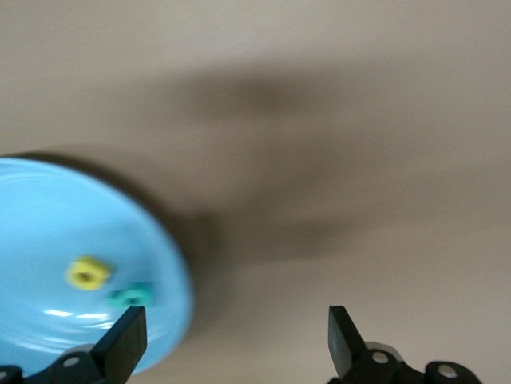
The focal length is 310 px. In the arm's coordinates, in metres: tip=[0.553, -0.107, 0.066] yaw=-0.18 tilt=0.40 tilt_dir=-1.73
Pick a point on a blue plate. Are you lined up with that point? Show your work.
Blue plate: pixel (61, 215)
Where the gripper would land: (242, 234)
Offset right in the image ≈ -0.125 m
Offset up in the image ≈ 0.022 m
Image right, in the arm's axes = (cos(yaw), sin(yaw)) = (cos(-0.18), sin(-0.18)) = (0.984, -0.179)
Image up, in the arm's axes = (-sin(yaw), cos(yaw)) = (0.179, 0.984)
Move = offset right × image right + offset up × image up = -0.125 × (0.984, -0.179) + 0.022 × (0.179, 0.984) = (-0.119, 0.044) m
Goal = tip + move = (0.553, -0.107) + (-0.119, 0.044) = (0.434, -0.063) m
Length of the move = √((-0.119)² + 0.044²) = 0.127 m
Lined up (within 0.02 m)? 0.127 ≥ 0.02, so no
